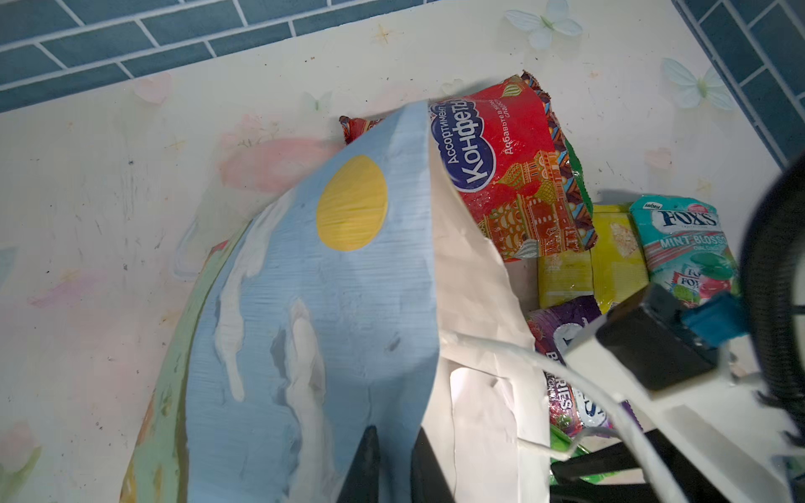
How far left/right must the TCP travel to sit in line with the yellow packet at [616, 254]? Use a full sentence.
To line the gripper up with the yellow packet at [616, 254], it needs to move 25.7 centimetres to the right.
The yellow packet at [616, 254] — how far ahead of the fingertips along the approach axis? Use a full sentence.
The remaining forward travel before the fingers are even with the yellow packet at [616, 254] is 23.4 centimetres.
